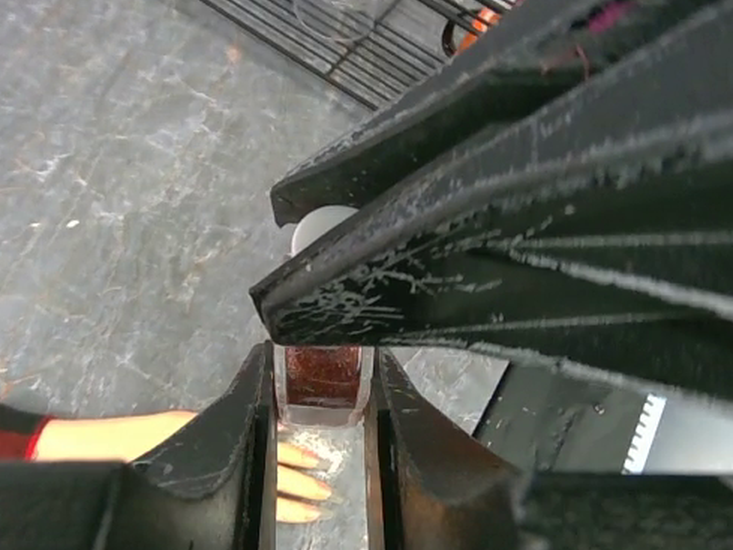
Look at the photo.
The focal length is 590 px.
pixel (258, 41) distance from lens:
57.5 centimeters.
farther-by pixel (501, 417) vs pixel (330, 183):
37.2 centimeters.
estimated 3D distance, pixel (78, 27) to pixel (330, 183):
55.0 centimeters.
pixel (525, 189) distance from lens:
6.3 centimeters.
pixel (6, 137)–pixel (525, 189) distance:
52.1 centimeters.
